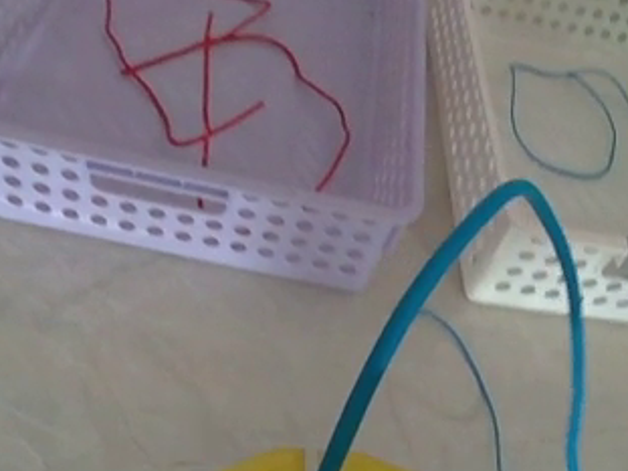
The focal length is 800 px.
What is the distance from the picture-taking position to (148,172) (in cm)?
36.5

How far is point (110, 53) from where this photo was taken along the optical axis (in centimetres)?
52.5

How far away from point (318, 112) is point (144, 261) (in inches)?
6.65

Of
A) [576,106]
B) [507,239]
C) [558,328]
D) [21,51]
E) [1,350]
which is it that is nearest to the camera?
[1,350]

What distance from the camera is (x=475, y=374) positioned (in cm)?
43.2

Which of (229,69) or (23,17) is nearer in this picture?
(23,17)

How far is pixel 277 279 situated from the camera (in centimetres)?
44.4

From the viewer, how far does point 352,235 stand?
40.2 centimetres

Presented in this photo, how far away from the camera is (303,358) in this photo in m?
0.416

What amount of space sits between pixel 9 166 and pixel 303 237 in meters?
0.150

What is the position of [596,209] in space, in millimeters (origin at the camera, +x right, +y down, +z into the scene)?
(189, -18, 532)

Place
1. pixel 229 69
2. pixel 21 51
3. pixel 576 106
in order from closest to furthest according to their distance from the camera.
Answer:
pixel 21 51
pixel 229 69
pixel 576 106

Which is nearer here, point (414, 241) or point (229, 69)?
point (414, 241)

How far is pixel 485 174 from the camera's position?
44.1 centimetres

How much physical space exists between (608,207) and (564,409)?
0.166 metres

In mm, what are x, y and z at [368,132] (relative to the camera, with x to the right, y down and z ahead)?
(36, -69, 528)

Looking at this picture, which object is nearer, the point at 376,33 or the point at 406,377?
the point at 406,377

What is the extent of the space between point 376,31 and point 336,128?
0.117 m

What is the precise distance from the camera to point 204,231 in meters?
0.412

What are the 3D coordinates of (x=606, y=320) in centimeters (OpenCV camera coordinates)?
(17.5, 5.0, 47.6)

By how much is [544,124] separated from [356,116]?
0.144 m

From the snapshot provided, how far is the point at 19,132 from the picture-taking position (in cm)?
36.4

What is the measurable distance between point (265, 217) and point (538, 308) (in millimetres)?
175
